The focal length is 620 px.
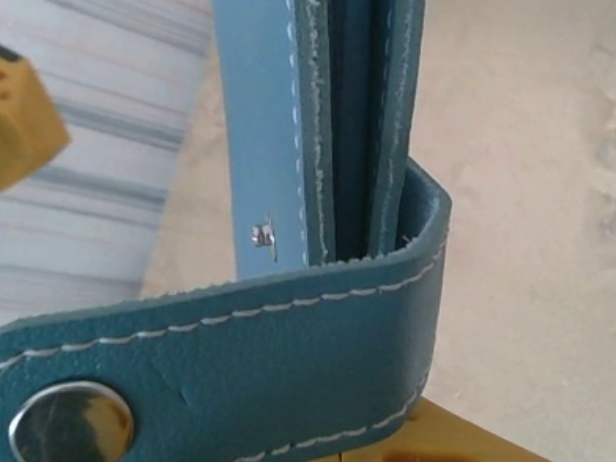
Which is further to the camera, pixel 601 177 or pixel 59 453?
pixel 601 177

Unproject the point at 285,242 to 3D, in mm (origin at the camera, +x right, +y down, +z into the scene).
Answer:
(-3, 1, 82)

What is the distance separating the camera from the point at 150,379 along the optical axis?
0.183ft

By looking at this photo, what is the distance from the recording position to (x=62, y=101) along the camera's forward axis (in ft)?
2.156

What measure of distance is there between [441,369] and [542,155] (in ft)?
0.376

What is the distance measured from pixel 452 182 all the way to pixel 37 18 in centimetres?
49.7

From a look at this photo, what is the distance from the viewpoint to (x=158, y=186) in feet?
2.405

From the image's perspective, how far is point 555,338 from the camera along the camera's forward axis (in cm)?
25.7

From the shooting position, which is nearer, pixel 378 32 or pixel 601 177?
pixel 378 32

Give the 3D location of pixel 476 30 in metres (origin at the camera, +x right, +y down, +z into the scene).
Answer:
(0.091, -0.108, 0.324)

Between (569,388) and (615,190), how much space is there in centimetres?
8.2

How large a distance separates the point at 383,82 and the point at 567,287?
0.213 metres

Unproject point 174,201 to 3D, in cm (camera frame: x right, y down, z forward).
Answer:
(-14.1, -3.3, 66.6)

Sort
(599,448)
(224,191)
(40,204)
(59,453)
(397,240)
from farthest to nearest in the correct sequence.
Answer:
1. (40,204)
2. (224,191)
3. (599,448)
4. (397,240)
5. (59,453)

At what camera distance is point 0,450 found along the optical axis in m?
0.054

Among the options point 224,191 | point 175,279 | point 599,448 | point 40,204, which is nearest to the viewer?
point 599,448

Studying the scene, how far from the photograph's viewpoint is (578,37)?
26.9cm

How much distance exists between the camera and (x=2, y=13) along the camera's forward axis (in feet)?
1.993

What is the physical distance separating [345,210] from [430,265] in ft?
0.058

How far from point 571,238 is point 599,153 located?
3.8 centimetres

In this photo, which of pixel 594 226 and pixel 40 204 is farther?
pixel 40 204

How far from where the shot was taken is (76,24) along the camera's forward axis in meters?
0.641

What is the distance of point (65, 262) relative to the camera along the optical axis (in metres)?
0.710
